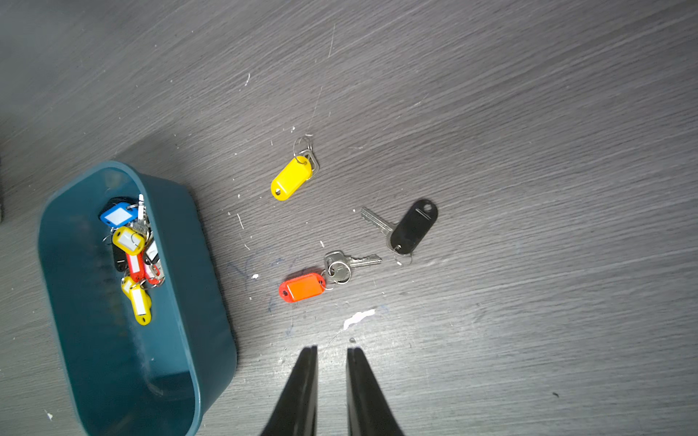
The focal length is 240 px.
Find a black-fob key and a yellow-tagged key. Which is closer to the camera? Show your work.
Black-fob key: at (418, 220), depth: about 20.8 cm
Yellow-tagged key: at (132, 288), depth: about 29.1 cm
Depths: 20.8 < 29.1
Closer: black-fob key
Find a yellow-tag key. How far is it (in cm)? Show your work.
Pixel: (301, 167)
Edge pixels: (279, 199), (311, 150)
Size in the image = sqrt((311 - 279)^2 + (199 - 150)^2) = 59 px
True size: about 5.5 cm
Distance = focal length * true size / size in the image = 240 * 5.5 / 59 = 22.4 cm
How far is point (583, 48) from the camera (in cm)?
17.4
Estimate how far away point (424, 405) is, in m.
0.214
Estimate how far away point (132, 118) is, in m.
0.312
